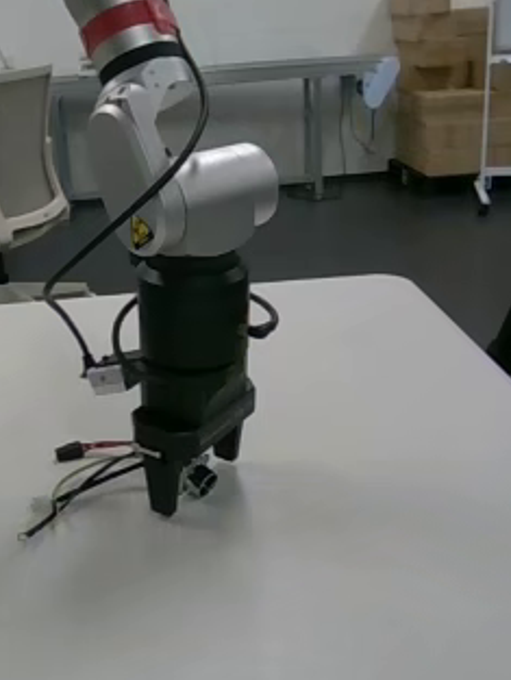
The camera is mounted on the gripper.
Is pixel (x=490, y=209) less than 9 m out from the lens?
A: Yes
B: No
-> A: Yes
How far away from the viewer does pixel (x=1, y=200) sit?
A: 5.60 m
B: 2.96 m
C: 1.56 m
-> B: 2.96 m
What's the distance to pixel (x=205, y=400) from the camera position?
A: 0.39 m
B: 0.67 m
-> B: 0.67 m
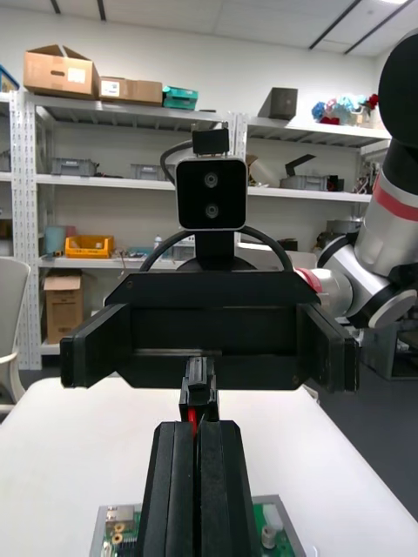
Is pixel (x=257, y=176) less than 5.9 m out from the lens?
A: Yes
B: No
-> A: Yes
How far away from the viewer does pixel (x=252, y=205) sit?
A: 3.09 m
B: 4.98 m
-> A: 3.09 m
What's the distance to pixel (x=139, y=338) from the camera position?
A: 0.53 m
B: 0.20 m
C: 0.33 m
-> B: 0.20 m
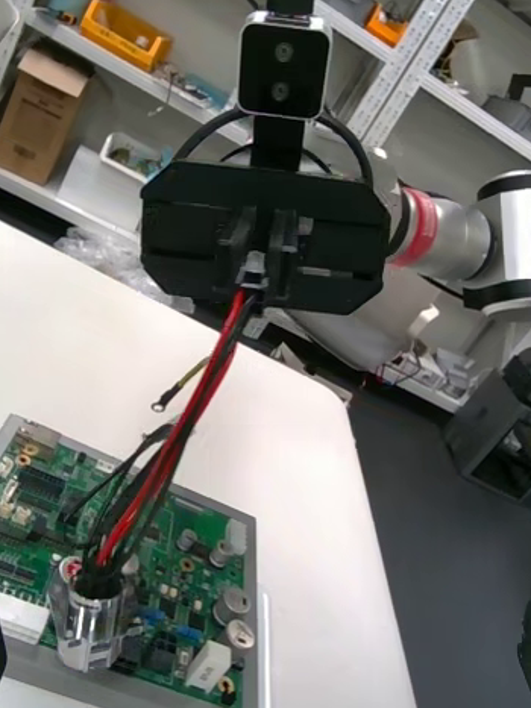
Is pixel (x=389, y=466) less than 5.7 m out from the lens?
A: Yes
B: No
-> A: Yes
How far away from the viewer does pixel (x=398, y=103) sit?
A: 3.78 m
B: 2.43 m
-> B: 2.43 m
What's the distance to pixel (x=229, y=205) from the camera position?
A: 0.29 m
B: 0.08 m
C: 0.16 m
D: 0.53 m
-> A: 0.29 m
